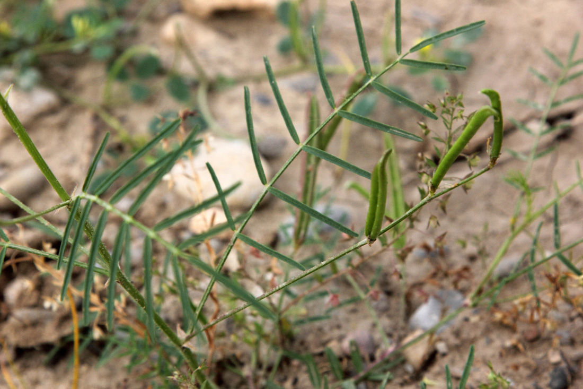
**What's the 3D distance the hairy seed pod at x=470, y=134 to the green stem at x=336, y=257? Give it in millimetres. A rough figure will do.**
Around 43mm

**What's the 3D distance the curved seed pod at x=377, y=199 to the small green leaf at x=91, y=265? Give it in millimetres. A rough figure will do.**
Around 62mm

**How do the curved seed pod at x=377, y=199 and the green stem at x=336, y=257 compare in size? Which is bigger?**
The green stem

**Whats the length of the small green leaf at x=91, y=265
Give it in millimetres. A rough figure will do.**
Around 24mm

**Set the gripper width for the curved seed pod at x=377, y=199: how wide is it? Give it in millimetres. A rough figure will do.**
Around 4mm

